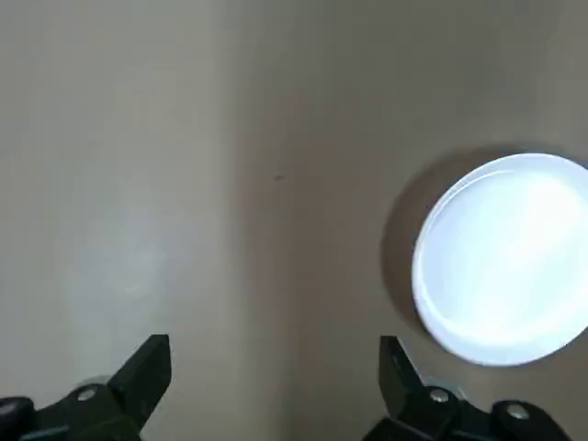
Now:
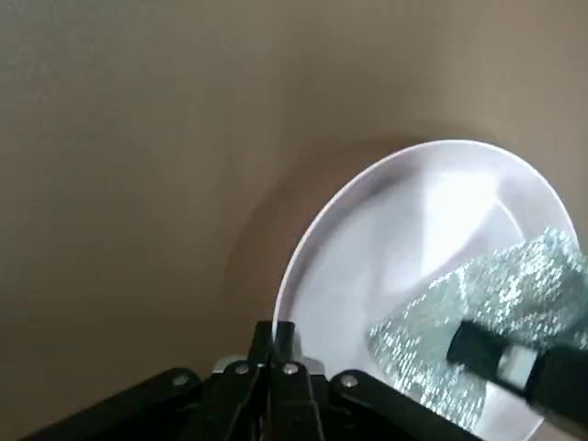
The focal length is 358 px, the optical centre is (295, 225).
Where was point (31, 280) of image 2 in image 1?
[326, 228]
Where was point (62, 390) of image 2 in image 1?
[331, 280]
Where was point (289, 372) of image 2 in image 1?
on the gripper
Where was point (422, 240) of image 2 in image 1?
[523, 226]
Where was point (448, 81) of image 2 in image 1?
[553, 131]
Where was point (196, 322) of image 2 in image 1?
[393, 256]
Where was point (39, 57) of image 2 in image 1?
[343, 127]
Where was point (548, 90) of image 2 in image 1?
out of view
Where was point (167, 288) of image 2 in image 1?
[382, 238]
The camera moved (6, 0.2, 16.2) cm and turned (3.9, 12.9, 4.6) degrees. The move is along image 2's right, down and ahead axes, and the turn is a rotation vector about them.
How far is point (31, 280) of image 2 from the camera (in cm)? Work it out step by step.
In image 1: (326, 228)
Lens distortion: small
Without the rotation = (326, 228) rotated by (-3.9, -12.9, -4.6) degrees = (246, 253)
Parallax in x = 246 − 31 = 215 px
Pixels from centre = 246 − 295 = -49 px
Depth = (focal length × move right − pixels from centre × move ahead) / parallax = (358 × 6 − (-49) × 16.2) / 215 = (2148 − (-793.8)) / 215 = 2941.8 / 215 = 13.7 cm
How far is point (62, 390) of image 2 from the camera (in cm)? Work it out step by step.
In image 1: (331, 280)
Lens distortion: small
Without the rotation = (331, 280) rotated by (-3.9, -12.9, -4.6) degrees = (255, 306)
Parallax in x = 255 − 62 = 193 px
Pixels from centre = 255 − 295 = -40 px
Depth = (focal length × move right − pixels from centre × move ahead) / parallax = (358 × 6 − (-40) × 16.2) / 193 = (2148 − (-648)) / 193 = 2796 / 193 = 14.5 cm
